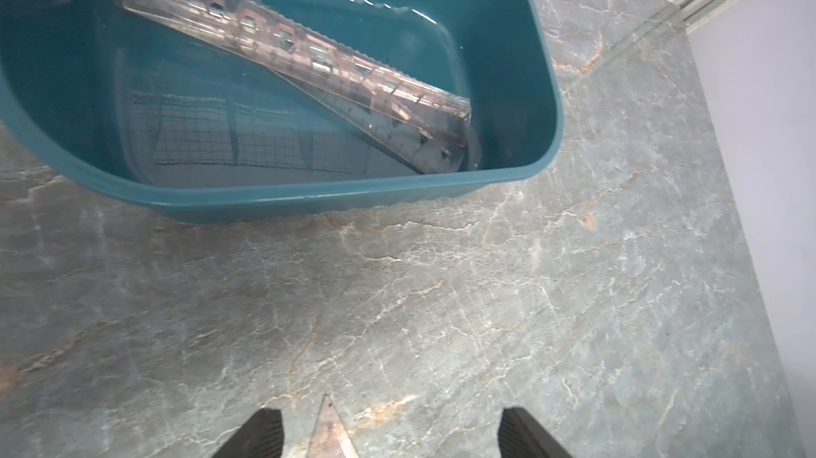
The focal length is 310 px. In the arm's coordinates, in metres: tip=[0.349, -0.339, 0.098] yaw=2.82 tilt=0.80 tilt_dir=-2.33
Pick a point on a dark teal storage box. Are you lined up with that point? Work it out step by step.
Dark teal storage box: at (51, 55)
Spot straight below the gripper: (326, 384)
Error right in the picture ≈ -0.123 m
Error up in the picture ≈ 0.126 m
Picture right, in the arm's axes = (cos(yaw), sin(yaw)) = (cos(2.82), sin(2.82)) = (-0.949, 0.316)
Picture up, in the arm's axes = (-sin(yaw), cos(yaw)) = (-0.316, -0.949)
Move = error right × picture right + error up × picture up = -0.123 × (-0.949, 0.316) + 0.126 × (-0.316, -0.949) = (0.077, -0.158) m
Target = tip + move = (0.349, -0.339) + (0.077, -0.158) = (0.426, -0.497) m
Distance to move = √(0.077² + (-0.158)²) = 0.176 m
Lined up (within 0.02 m)? 0.176 ≥ 0.02, so no
